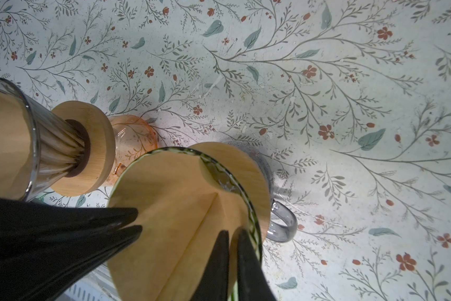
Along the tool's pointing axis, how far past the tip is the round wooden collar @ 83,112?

4.9in

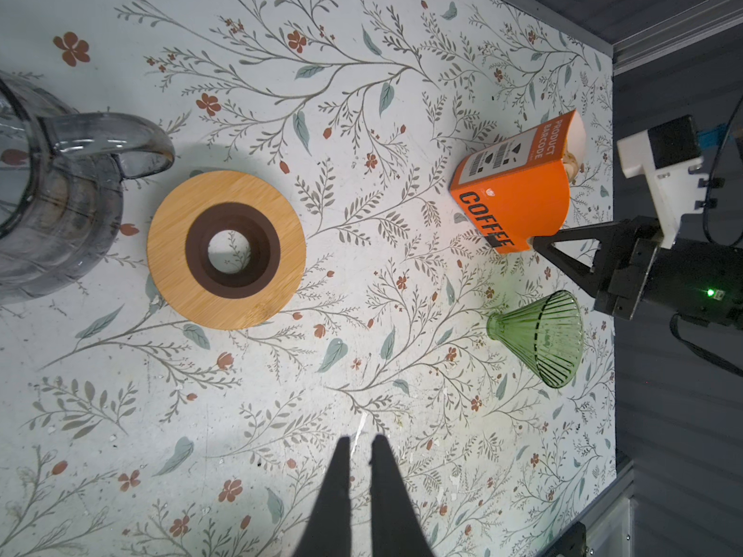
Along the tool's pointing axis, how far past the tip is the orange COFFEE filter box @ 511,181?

9.3in

